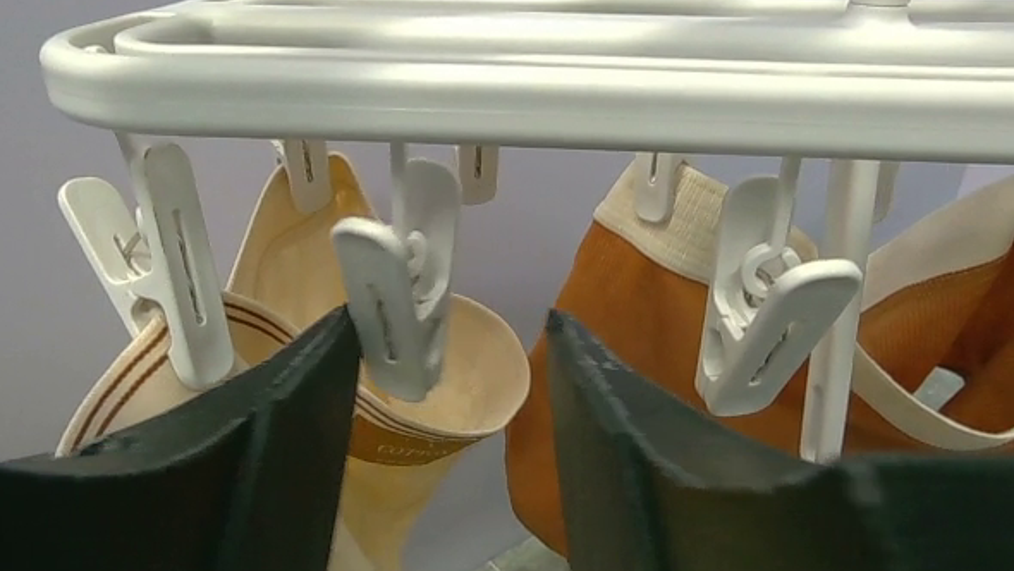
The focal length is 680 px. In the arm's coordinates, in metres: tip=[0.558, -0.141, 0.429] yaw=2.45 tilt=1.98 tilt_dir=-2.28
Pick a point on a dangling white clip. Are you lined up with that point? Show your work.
Dangling white clip: pixel (396, 265)
Spot straight below the gripper: (452, 323)
Error right in the image ~ -0.007 m
Error up in the image ~ -0.021 m, after correcting for the viewing angle (in raw pixels, the point is above the landing spot)
Image right, in the arm's axes = (cos(yaw), sin(yaw)) = (cos(2.45), sin(2.45)) = (-0.770, 0.638)
Image up, in the arm's axes = (-sin(yaw), cos(yaw)) = (-0.638, -0.770)
Move = error right * image right + error up * image up = -0.007 * (-0.770, 0.638) + (-0.021) * (-0.638, -0.770) = (0.019, 0.012) m
New position = tip + move = (0.558, -0.141) + (0.019, 0.012) = (0.577, -0.129) m
Length of the move = sqrt(0.019**2 + 0.012**2) = 0.022 m
Lined up (within 0.02 m)? 0.022 >= 0.02, so no
